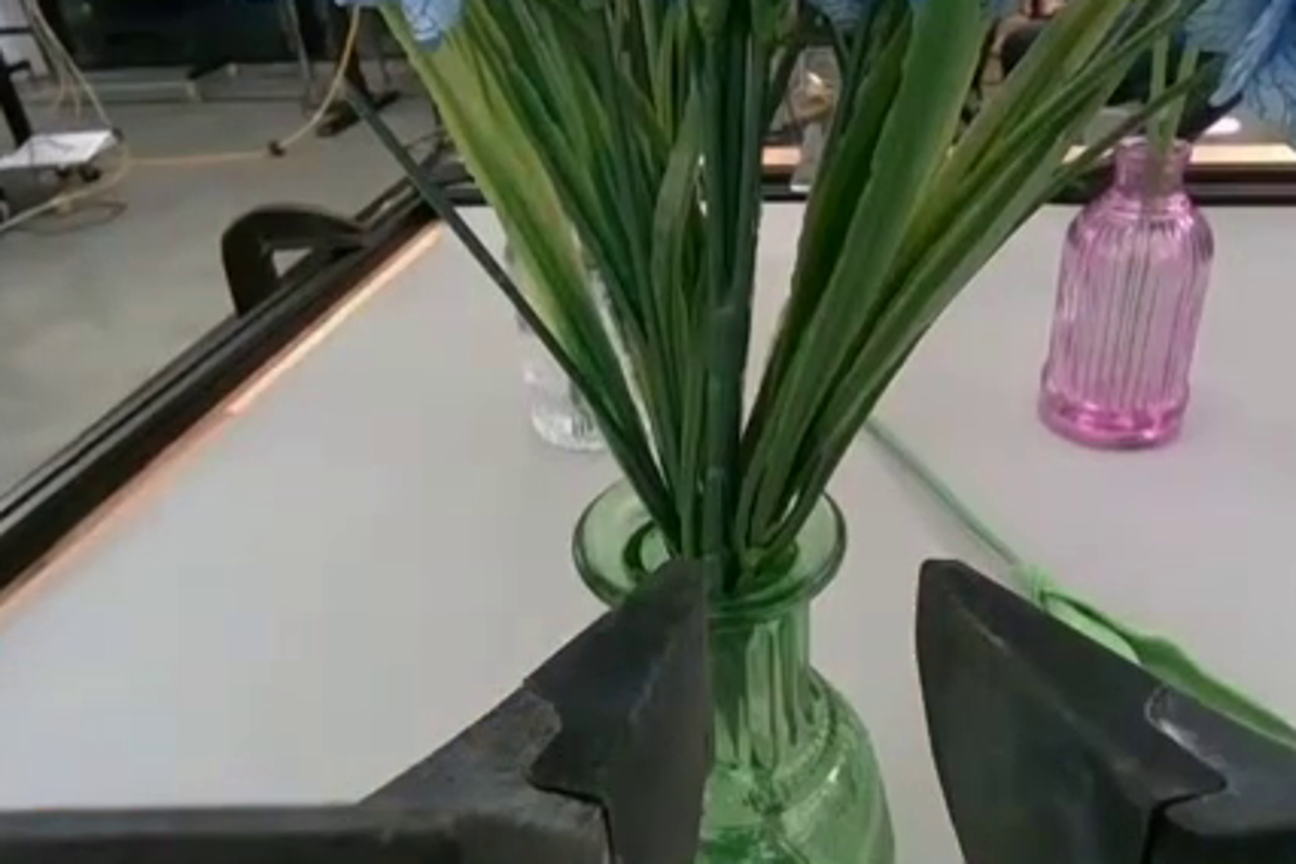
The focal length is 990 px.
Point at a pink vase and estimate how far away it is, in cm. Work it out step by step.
Pixel: (1133, 275)
Edge pixels: (1105, 444), (1155, 147)
Span in the image = √((1155 − 1105)² + (444 − 147)²) = 301 px
True span ≈ 12.8 cm
Distance = focal length × true span / span in the image = 990 × 12.8 / 301 = 42.1 cm
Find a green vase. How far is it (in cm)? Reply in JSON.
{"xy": [795, 835], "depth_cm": 19.5}
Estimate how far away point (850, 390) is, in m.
0.150
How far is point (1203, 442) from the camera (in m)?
0.443
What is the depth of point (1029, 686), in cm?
7.5
